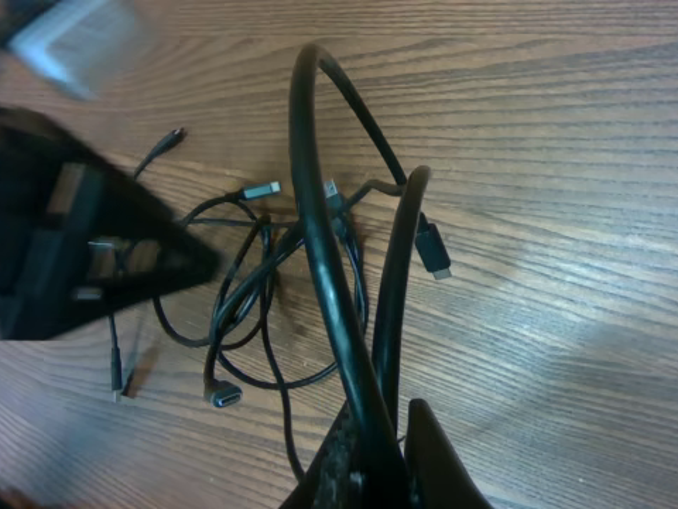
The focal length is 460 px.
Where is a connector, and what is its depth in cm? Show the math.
Location: (222, 393)
Edge pixels: (205, 394), (240, 394)
Size in pixels = 240 - 205 = 35 px
Actual size: about 2.6 cm
Distance = focal length * actual size / size in pixels = 460 * 2.6 / 35 = 34.2 cm
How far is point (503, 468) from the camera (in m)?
0.275
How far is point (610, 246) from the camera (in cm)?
26.7
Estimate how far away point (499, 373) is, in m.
0.283
